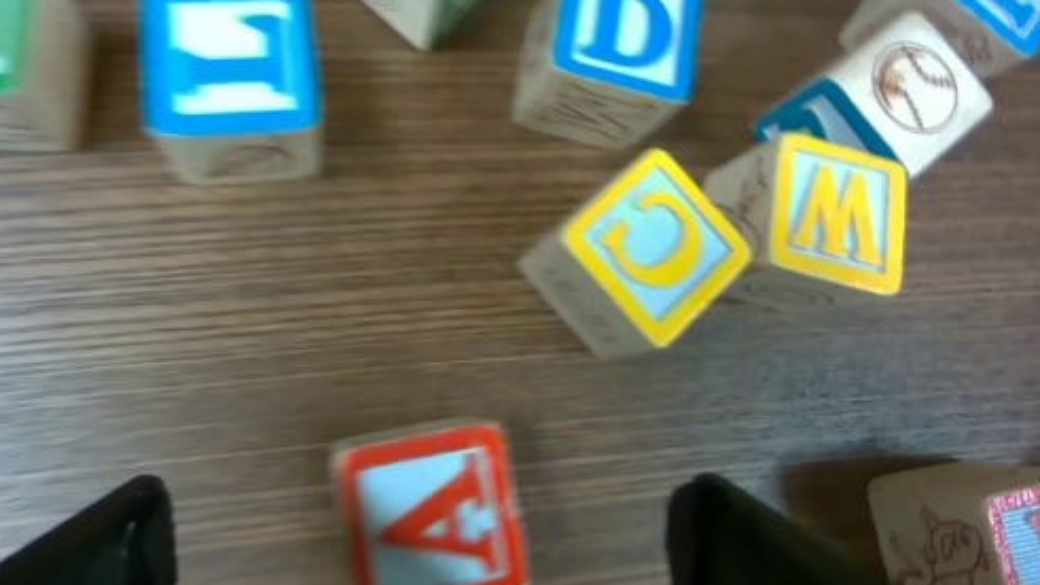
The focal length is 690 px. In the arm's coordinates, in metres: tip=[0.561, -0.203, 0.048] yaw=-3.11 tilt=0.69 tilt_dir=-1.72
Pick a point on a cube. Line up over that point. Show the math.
Cube: pixel (433, 518)
Going straight down, the gripper lands at: (408, 493)
Error right in the picture ≈ 0.004 m
Error up in the picture ≈ -0.004 m
Picture right, in the arm's axes = (cos(yaw), sin(yaw)) = (cos(-3.11), sin(-3.11)) = (-1.000, -0.032)
Picture up, in the arm's axes = (-sin(yaw), cos(yaw)) = (0.032, -1.000)
Move = error right * picture right + error up * picture up = 0.004 * (-1.000, -0.032) + (-0.004) * (0.032, -1.000) = (-0.004, 0.004) m
Target = tip + move = (0.561, -0.203) + (-0.004, 0.004) = (0.557, -0.199) m
Distance to move = sqrt((-0.004)^2 + 0.004^2) = 0.006 m
Lined up before moving (within 0.02 m)? 0.006 < 0.02, so yes
